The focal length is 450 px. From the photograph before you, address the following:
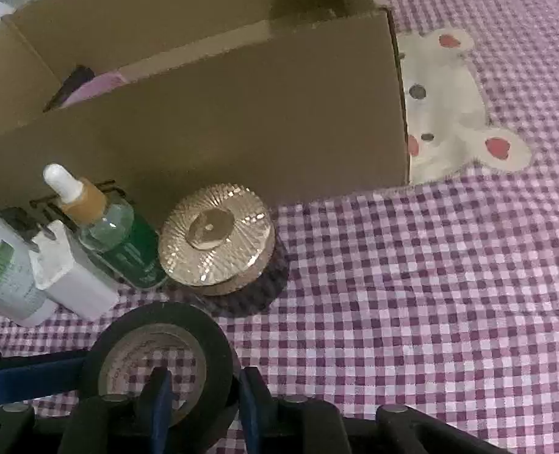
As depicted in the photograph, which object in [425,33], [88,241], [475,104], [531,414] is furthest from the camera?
[425,33]

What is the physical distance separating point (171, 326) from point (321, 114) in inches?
4.38

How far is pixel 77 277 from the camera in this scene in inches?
8.84

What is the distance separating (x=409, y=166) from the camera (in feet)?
0.761

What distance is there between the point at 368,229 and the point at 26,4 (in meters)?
0.350

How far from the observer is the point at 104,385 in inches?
5.96

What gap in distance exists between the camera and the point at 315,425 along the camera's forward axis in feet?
0.283

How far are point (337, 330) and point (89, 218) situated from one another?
129mm

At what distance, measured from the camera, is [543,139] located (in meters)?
0.236

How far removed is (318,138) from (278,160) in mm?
25

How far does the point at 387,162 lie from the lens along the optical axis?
22.8cm

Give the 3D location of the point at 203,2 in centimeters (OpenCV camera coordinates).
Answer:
(-5.8, -19.3, 35.2)

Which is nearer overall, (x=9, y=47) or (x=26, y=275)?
(x=26, y=275)

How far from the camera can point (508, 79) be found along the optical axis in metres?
0.267

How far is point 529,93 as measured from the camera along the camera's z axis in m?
0.256

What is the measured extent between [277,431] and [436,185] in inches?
7.18

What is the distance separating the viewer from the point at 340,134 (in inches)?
8.27

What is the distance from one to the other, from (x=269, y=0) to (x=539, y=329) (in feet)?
1.038

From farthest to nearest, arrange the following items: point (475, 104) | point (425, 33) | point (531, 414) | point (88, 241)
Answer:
point (425, 33)
point (475, 104)
point (88, 241)
point (531, 414)

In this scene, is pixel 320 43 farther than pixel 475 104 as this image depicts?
No

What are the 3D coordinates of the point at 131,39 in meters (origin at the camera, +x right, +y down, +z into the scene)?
(-0.128, -0.174, 0.376)

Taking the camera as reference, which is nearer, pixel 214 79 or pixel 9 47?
pixel 214 79

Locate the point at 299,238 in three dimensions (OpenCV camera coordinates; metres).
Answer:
(0.011, 0.006, 0.245)
